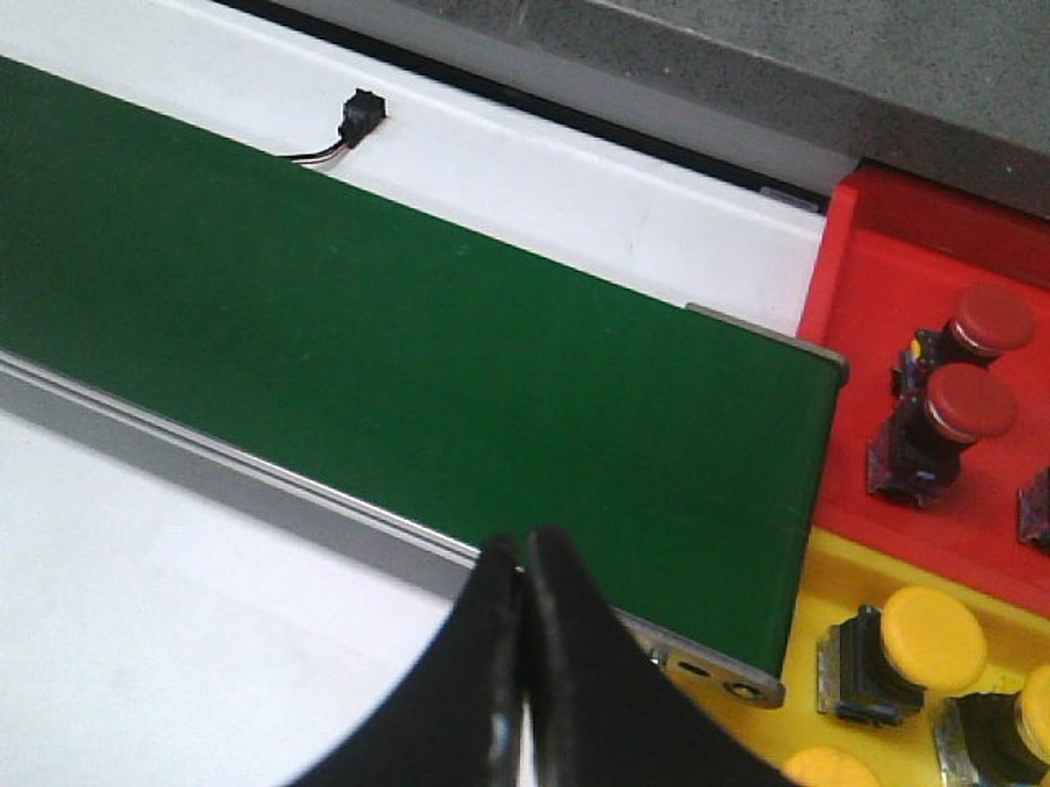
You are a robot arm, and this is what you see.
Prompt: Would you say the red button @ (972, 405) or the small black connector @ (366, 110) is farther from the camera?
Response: The small black connector.

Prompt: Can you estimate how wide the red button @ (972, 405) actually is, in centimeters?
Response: 3.7 centimeters.

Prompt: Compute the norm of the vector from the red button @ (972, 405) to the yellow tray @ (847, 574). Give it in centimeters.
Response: 9.2 centimeters.

